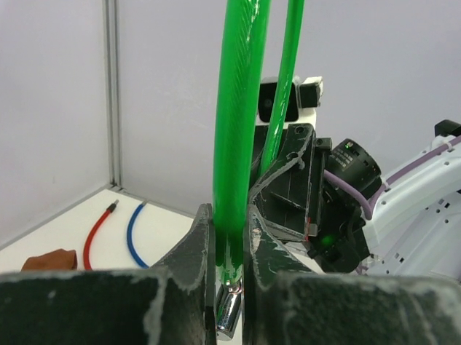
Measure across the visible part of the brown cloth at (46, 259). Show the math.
Actual span ≈ 8.9 cm
Edges: (26, 260), (76, 259)
Apparent span = sqrt((76 - 26)^2 + (260 - 259)^2) = 50 px
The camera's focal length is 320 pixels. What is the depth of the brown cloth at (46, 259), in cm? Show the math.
Distance from the camera = focal length * actual span / apparent span = 320 * 8.9 / 50 = 57.0 cm
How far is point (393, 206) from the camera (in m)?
0.380
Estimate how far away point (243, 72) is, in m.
0.089
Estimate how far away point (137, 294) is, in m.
0.034
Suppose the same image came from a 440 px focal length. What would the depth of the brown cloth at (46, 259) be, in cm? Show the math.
Distance from the camera = focal length * actual span / apparent span = 440 * 8.9 / 50 = 78.3 cm
